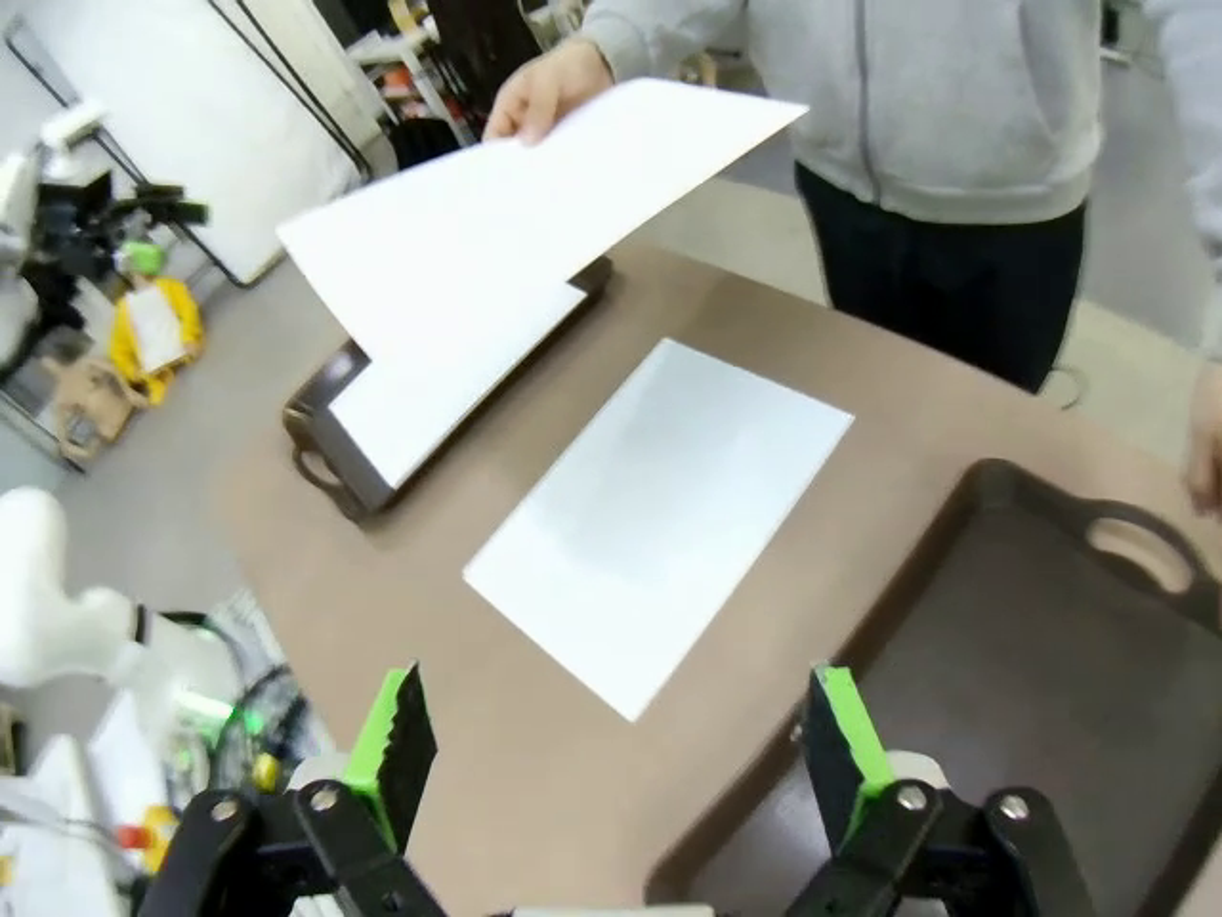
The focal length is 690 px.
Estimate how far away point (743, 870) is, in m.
0.39
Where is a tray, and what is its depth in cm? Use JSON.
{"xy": [1024, 654], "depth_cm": 38.8}
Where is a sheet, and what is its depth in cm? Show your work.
Position in the image: (634, 539)
Endpoints: (545, 651), (757, 377)
Span in pixels = sqrt((757 - 545)^2 + (651 - 377)^2) = 346 px
Actual span ≈ 29.5 cm
Depth = focal length * actual span / span in pixels = 690 * 29.5 / 346 = 58.8 cm
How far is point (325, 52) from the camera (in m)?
3.17
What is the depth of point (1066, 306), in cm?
68.3
